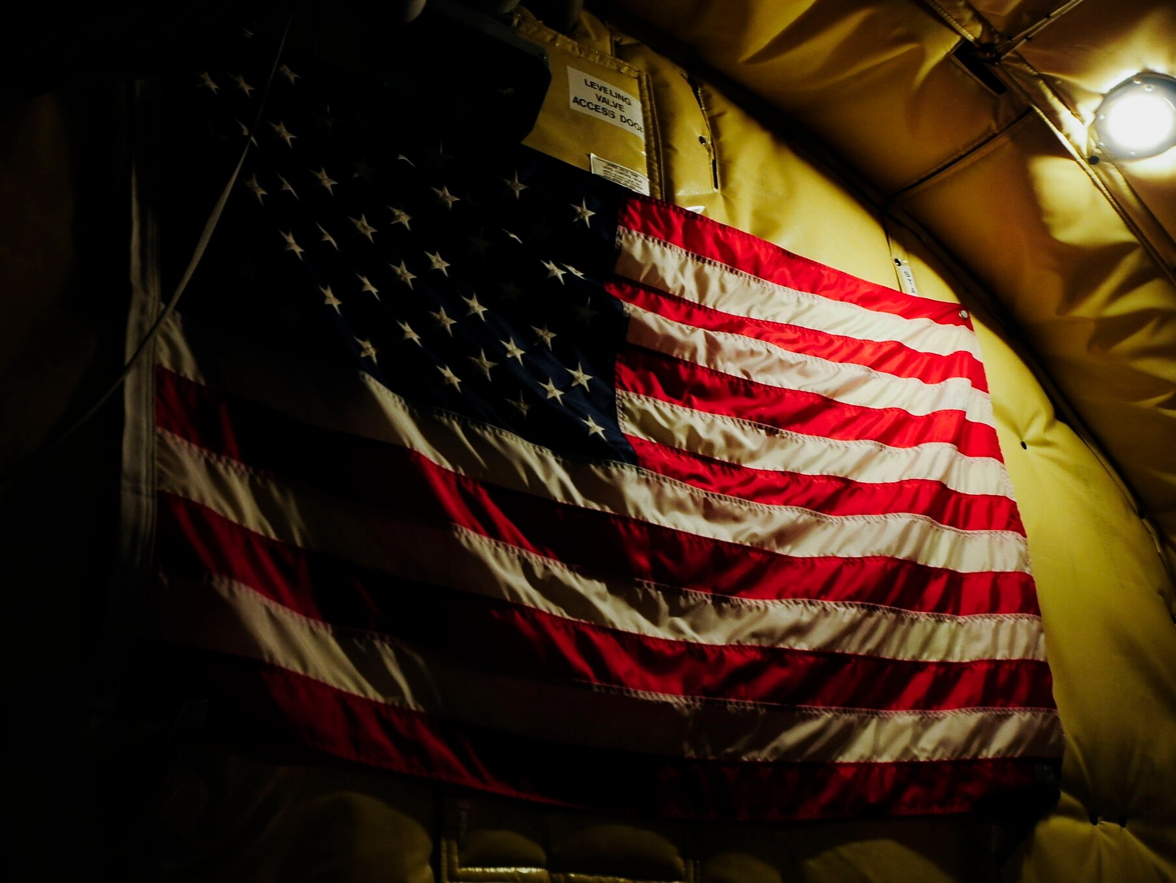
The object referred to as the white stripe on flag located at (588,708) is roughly 4.4 ft long.
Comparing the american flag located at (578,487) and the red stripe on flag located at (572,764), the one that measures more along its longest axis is the american flag.
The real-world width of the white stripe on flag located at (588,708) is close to 0.3 ft.
